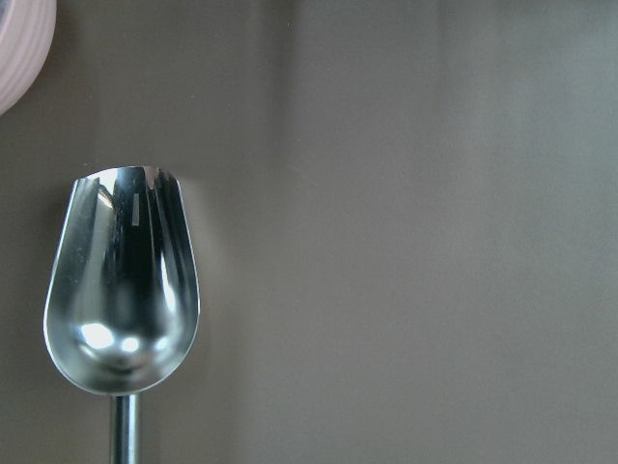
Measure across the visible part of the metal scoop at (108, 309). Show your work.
Real span: about 9.6 cm
Edge pixels: (48, 298), (196, 327)
Span in pixels = sqrt((196 - 48)^2 + (327 - 298)^2) = 151 px
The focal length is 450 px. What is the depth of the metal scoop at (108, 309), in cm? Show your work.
Distance from the camera = focal length * real span / span in pixels = 450 * 9.6 / 151 = 28.6 cm
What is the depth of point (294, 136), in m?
0.314
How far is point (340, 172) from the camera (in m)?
0.315
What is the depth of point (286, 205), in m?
0.316
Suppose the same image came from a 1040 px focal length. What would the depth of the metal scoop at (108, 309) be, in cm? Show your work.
Distance from the camera = focal length * real span / span in pixels = 1040 * 9.6 / 151 = 66.1 cm
